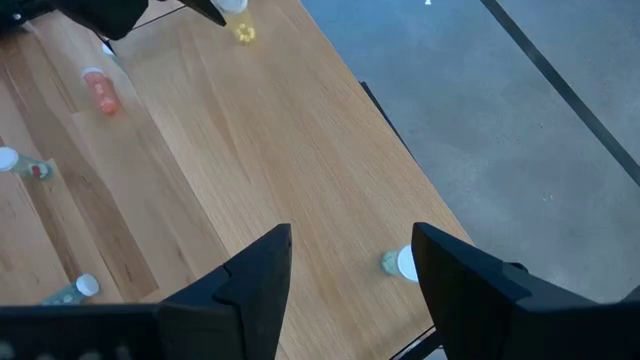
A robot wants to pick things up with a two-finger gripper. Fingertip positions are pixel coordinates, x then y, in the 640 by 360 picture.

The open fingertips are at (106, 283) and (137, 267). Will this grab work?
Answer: No

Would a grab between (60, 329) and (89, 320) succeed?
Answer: No

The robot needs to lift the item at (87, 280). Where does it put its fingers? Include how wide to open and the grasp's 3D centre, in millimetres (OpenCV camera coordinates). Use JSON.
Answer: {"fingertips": [[73, 291], [109, 280]], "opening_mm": 42, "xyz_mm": [-291, 131, 396]}

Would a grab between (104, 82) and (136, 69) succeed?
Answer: No

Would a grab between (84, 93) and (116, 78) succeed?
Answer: Yes

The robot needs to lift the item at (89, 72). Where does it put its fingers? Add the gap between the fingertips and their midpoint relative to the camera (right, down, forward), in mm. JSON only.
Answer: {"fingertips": [[86, 97], [118, 85]], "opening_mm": 45, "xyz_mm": [-321, -127, 458]}

